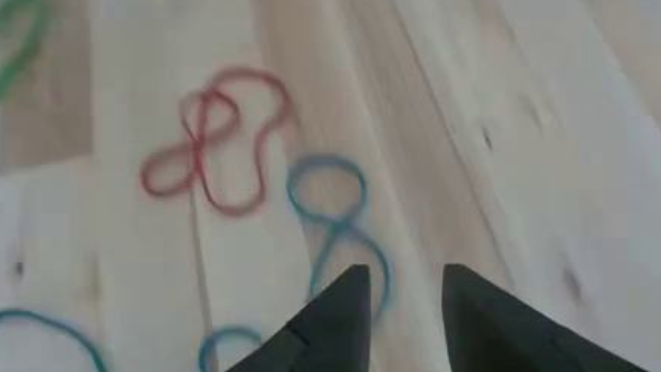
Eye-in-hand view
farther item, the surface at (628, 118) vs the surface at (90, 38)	the surface at (90, 38)
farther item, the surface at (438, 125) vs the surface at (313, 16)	the surface at (313, 16)
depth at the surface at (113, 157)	24.0 centimetres
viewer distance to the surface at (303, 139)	23.7 centimetres
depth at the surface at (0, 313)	21.0 centimetres
